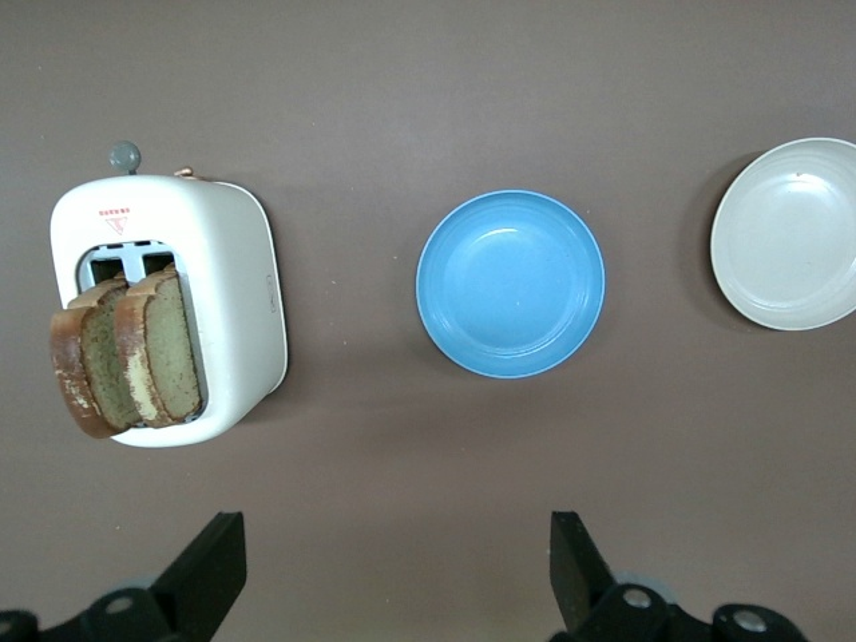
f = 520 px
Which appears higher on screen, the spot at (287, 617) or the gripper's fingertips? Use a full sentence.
In the image, the gripper's fingertips appear higher than the spot at (287, 617).
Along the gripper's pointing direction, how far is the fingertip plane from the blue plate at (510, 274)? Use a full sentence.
To be level with the blue plate at (510, 274), the gripper must still advance 40.7 centimeters.
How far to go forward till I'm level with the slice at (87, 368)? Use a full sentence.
Moving straight along its axis, the tool tip reaches the level of the slice at (87, 368) after 18.8 centimeters.
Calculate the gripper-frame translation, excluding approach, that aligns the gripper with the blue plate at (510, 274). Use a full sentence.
The alignment correction needed for the blue plate at (510, 274) in the gripper frame is 9.4 centimeters right and 8.3 centimeters up.
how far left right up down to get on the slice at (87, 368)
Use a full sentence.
Relative to where the gripper currently aims, the slice at (87, 368) lies 22.5 centimeters left and 1.8 centimeters up.
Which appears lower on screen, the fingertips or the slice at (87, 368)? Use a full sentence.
The fingertips are lower in the shot.
